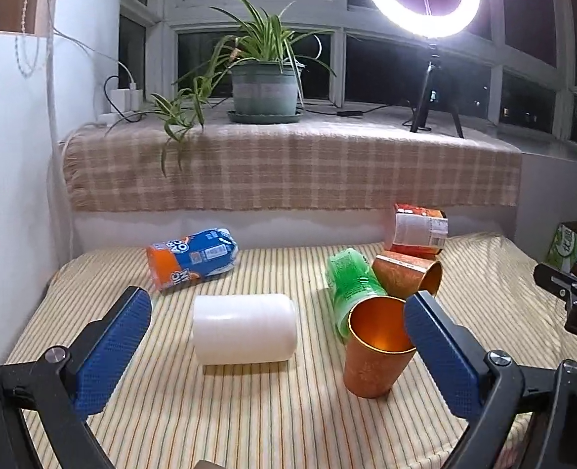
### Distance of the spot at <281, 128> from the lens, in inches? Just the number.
18.2

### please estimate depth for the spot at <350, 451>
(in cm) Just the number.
20.6

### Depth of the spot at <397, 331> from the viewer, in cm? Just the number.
27.3

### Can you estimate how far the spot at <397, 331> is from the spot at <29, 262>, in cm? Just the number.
51.4

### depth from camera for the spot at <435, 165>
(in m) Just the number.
0.498

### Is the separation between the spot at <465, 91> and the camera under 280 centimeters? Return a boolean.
true

